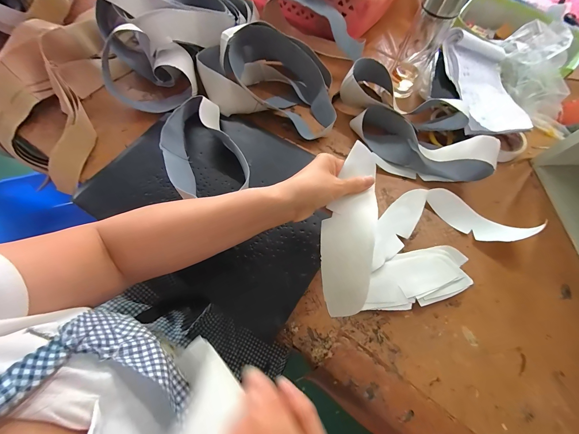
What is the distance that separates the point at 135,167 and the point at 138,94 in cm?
20.5

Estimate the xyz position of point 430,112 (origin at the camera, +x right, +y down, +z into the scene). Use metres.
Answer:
(0.322, -0.240, 0.557)

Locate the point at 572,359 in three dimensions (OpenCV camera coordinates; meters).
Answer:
(0.429, 0.217, 0.370)

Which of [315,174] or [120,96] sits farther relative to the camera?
[120,96]

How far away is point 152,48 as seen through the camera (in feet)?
1.48

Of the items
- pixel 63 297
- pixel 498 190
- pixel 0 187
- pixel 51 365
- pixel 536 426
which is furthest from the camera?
pixel 0 187

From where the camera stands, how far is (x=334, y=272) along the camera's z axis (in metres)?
0.31

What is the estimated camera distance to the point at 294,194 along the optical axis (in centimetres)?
27.7

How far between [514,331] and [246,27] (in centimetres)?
69.2

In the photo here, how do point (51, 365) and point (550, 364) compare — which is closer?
point (51, 365)

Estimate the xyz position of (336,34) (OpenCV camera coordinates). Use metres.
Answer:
(0.104, -0.403, 0.538)

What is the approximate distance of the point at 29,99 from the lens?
1.559 ft

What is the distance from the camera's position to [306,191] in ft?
0.91

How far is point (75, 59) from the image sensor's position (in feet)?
1.64

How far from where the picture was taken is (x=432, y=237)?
444 millimetres

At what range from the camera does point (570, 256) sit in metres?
0.44

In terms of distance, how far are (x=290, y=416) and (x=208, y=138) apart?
0.46 meters

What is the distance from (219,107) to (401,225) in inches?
16.37

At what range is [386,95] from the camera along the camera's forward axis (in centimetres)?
54.8

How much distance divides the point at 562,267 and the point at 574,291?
42 millimetres

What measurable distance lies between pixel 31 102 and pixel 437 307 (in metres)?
0.83

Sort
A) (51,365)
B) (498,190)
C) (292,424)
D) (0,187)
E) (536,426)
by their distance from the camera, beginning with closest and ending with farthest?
(292,424) → (51,365) → (536,426) → (498,190) → (0,187)

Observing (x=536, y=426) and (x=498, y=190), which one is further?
(x=498, y=190)
